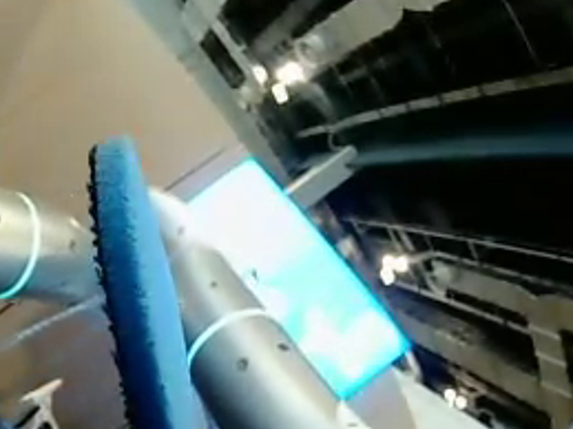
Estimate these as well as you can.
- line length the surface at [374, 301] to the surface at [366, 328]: 0.11 meters
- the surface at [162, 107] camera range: 2.19 meters
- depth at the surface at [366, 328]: 1.71 meters
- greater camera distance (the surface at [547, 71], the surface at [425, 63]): the surface at [425, 63]
